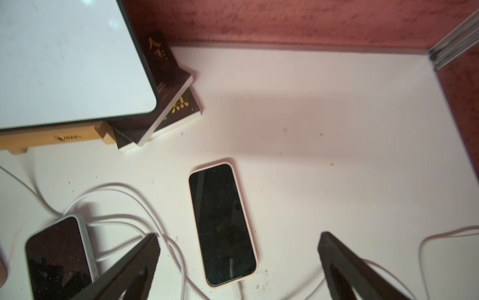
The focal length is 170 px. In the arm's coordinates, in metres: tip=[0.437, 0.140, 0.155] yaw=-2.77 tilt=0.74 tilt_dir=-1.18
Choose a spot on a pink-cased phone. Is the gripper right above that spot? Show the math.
Pink-cased phone: at (222, 224)
Where the gripper would land: (239, 216)
Gap right in the picture ≈ -0.025 m
Gap up in the picture ≈ -0.012 m
Picture right, in the arm's axes = (cos(yaw), sin(yaw)) = (cos(-2.77), sin(-2.77)) = (-0.932, -0.363)
Picture up, in the arm's axes = (-sin(yaw), cos(yaw)) = (0.363, -0.932)
Move = gap right × picture right + gap up × picture up = -0.025 × (-0.932, -0.363) + (-0.012) × (0.363, -0.932) = (0.019, 0.020) m
New position = tip + move = (0.437, 0.140) + (0.019, 0.020) = (0.456, 0.160) m
Distance to move = √(0.019² + 0.020²) = 0.028 m
Lined up (within 0.02 m)? 0.028 ≥ 0.02, so no
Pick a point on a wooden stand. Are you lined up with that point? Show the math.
Wooden stand: at (51, 137)
Where the gripper would land: (239, 216)
Gap right in the picture ≈ -0.271 m
Gap up in the picture ≈ 0.098 m
Picture right, in the arm's axes = (cos(yaw), sin(yaw)) = (cos(-2.77), sin(-2.77)) = (-0.932, -0.363)
Picture up, in the arm's axes = (-sin(yaw), cos(yaw)) = (0.363, -0.932)
Move = gap right × picture right + gap up × picture up = -0.271 × (-0.932, -0.363) + 0.098 × (0.363, -0.932) = (0.288, 0.007) m
New position = tip + move = (0.437, 0.140) + (0.288, 0.007) = (0.725, 0.147) m
Distance to move = √(0.288² + 0.007²) = 0.288 m
Lined up (within 0.02 m)? 0.288 ≥ 0.02, so no
